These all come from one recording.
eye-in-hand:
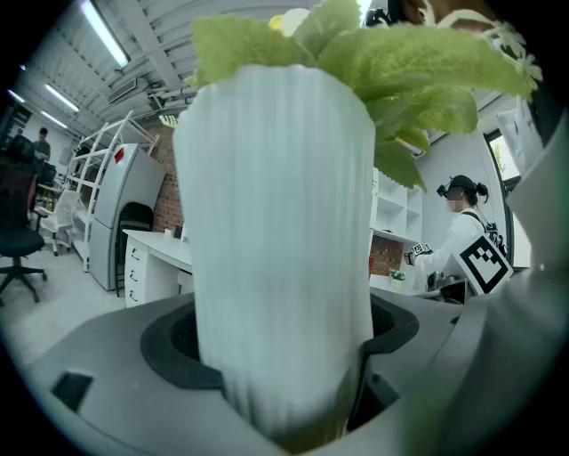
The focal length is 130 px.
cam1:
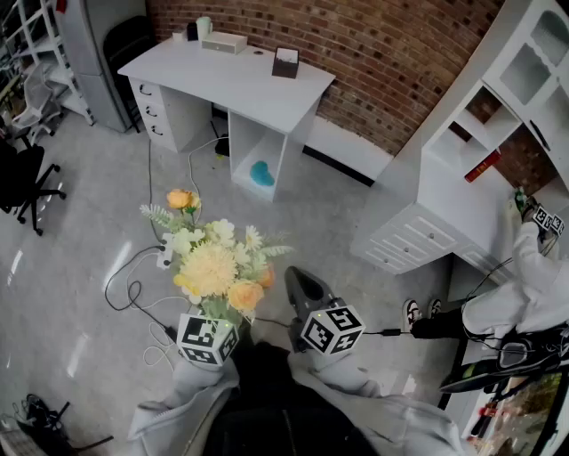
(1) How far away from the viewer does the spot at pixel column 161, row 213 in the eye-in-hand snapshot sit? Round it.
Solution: roughly 1.3 metres
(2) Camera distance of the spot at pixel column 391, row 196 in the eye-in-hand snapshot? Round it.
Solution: roughly 1.3 metres
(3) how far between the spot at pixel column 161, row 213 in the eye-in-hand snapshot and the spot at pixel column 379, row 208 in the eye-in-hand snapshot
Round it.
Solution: roughly 2.6 metres
